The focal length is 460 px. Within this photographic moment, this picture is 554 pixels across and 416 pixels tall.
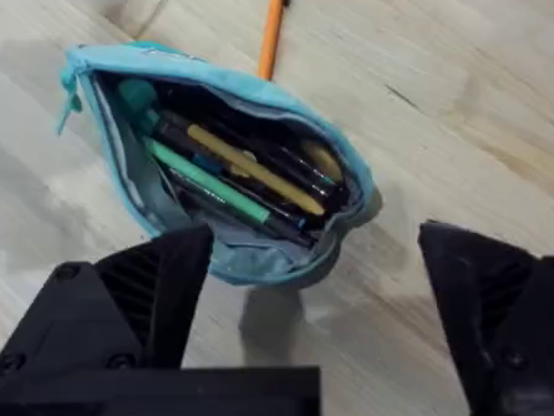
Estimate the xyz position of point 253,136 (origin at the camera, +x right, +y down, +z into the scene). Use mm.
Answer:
(-17, -52, 330)

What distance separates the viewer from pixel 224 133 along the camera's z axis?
0.333 m

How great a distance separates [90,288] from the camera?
146 millimetres

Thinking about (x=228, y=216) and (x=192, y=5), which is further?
(x=192, y=5)

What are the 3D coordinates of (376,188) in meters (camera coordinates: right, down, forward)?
(0.074, -0.014, 0.333)

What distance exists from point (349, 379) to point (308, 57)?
0.245 metres

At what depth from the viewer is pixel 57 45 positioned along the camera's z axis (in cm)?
40.5

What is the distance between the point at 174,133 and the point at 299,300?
0.150 m

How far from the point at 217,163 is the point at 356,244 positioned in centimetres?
11.6

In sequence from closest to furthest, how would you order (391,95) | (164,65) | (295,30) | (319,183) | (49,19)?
(164,65), (319,183), (391,95), (295,30), (49,19)

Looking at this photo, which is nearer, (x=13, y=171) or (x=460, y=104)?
(x=460, y=104)

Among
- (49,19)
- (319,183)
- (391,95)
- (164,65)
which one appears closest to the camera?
(164,65)

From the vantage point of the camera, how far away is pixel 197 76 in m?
0.269

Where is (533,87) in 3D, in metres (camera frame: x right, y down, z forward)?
(0.191, -0.090, 0.325)

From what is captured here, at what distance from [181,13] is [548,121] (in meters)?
0.305

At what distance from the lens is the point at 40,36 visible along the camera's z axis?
410mm

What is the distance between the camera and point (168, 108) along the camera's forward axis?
1.125ft

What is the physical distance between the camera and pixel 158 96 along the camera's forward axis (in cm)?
34.4

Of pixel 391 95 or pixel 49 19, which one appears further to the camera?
pixel 49 19

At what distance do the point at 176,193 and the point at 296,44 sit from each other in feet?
0.513

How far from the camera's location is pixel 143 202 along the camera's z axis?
0.272 m

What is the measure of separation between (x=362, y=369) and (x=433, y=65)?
0.232 meters

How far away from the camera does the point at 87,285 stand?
14.7 cm
